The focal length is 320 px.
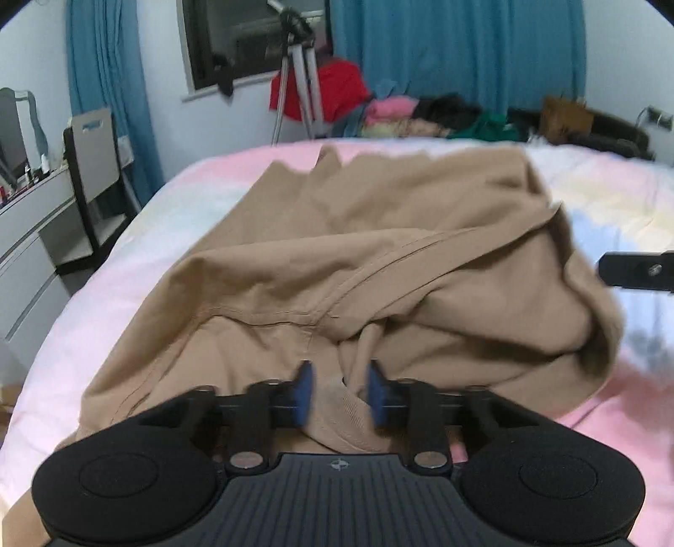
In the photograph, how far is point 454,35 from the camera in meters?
1.131

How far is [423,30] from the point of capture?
1109 mm

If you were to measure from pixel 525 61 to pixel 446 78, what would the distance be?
542 millimetres

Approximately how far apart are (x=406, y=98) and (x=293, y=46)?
26.11 inches

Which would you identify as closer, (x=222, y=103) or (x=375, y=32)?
(x=375, y=32)

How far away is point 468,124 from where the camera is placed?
115.5 cm

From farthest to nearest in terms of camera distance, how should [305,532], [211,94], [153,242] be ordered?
1. [211,94]
2. [153,242]
3. [305,532]

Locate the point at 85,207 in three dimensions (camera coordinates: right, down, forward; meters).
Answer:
(-0.989, -0.329, 0.894)

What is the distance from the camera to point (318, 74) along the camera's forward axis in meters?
1.022

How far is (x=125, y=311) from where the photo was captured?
9.51 inches

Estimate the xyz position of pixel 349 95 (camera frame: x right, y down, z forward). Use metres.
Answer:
(0.042, -0.820, 1.129)

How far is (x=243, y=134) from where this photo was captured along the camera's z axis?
4.973 feet

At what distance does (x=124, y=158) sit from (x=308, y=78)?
41.23 inches

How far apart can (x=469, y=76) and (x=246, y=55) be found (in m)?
1.188

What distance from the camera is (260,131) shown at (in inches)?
59.78

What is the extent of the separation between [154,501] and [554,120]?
1.869 m

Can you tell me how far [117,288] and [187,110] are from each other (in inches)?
63.78

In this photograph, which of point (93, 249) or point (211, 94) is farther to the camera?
point (211, 94)

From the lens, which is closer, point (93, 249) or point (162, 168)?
point (93, 249)

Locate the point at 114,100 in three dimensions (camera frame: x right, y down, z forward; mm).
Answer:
(-1254, -1068, 1164)

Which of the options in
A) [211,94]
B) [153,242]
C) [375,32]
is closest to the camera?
[153,242]

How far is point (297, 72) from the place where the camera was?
33.86 inches

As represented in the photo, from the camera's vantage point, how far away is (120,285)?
0.280m
